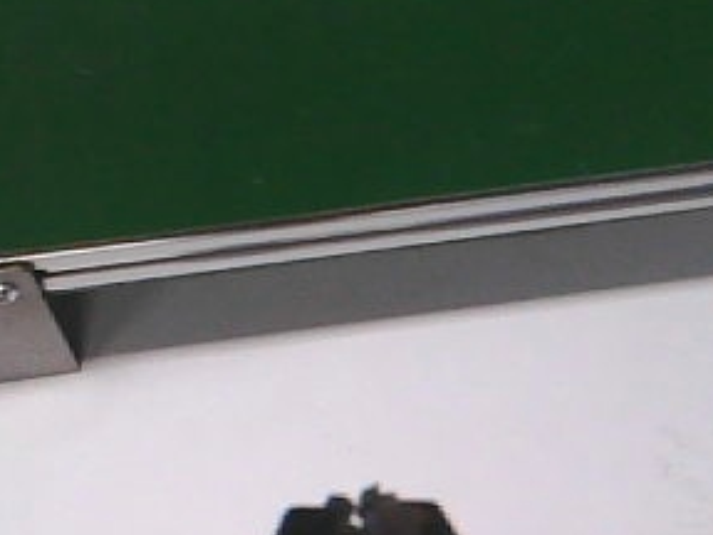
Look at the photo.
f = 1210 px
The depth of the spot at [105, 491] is 34 cm.
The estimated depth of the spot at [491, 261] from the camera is 38 cm.
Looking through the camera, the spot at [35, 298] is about 31 cm away.
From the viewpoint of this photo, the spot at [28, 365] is 34 cm away.
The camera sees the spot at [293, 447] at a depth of 35 cm.
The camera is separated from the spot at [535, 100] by 32 cm.
